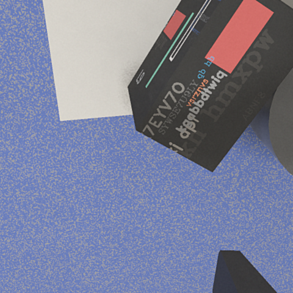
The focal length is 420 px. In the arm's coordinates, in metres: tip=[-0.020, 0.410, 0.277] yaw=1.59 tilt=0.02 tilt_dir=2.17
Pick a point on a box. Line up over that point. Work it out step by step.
Box: at (215, 73)
Where the gripper would land: (88, 77)
Error right in the image ≈ 0.066 m
Error up in the image ≈ 0.026 m
Image right, in the arm's axes = (cos(yaw), sin(yaw)) = (cos(1.59), sin(1.59)) = (-0.019, 1.000)
Image up, in the arm's axes = (-sin(yaw), cos(yaw)) = (-1.000, -0.019)
Move = error right × image right + error up × image up = 0.066 × (-0.019, 1.000) + 0.026 × (-1.000, -0.019) = (-0.027, 0.066) m
Target = tip + move = (-0.020, 0.410) + (-0.027, 0.066) = (-0.047, 0.476) m
Length of the move = √((-0.027)² + 0.066²) = 0.071 m
Lined up before the move (within 0.02 m)? 0.071 ≥ 0.02, so no
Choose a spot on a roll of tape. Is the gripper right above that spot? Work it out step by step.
Roll of tape: at (279, 114)
Where the gripper would land: (88, 77)
Error right in the image ≈ 0.119 m
Error up in the image ≈ -0.008 m
Image right, in the arm's axes = (cos(yaw), sin(yaw)) = (cos(1.59), sin(1.59)) = (-0.019, 1.000)
Image up, in the arm's axes = (-sin(yaw), cos(yaw)) = (-1.000, -0.019)
Move = error right × image right + error up × image up = 0.119 × (-0.019, 1.000) + (-0.008) × (-1.000, -0.019) = (0.006, 0.119) m
Target = tip + move = (-0.020, 0.410) + (0.006, 0.119) = (-0.014, 0.529) m
Length of the move = √(0.006² + 0.119²) = 0.119 m
Lined up (within 0.02 m)? 0.119 ≥ 0.02, so no
